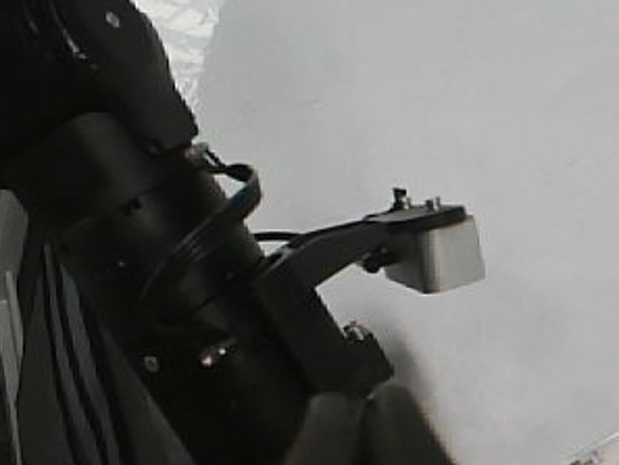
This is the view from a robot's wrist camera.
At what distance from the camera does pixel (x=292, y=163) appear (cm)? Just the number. 55
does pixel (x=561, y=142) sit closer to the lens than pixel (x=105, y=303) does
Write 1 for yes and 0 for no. 0
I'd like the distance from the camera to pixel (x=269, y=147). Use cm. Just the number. 57
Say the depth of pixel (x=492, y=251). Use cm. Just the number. 45
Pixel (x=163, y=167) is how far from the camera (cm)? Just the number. 33
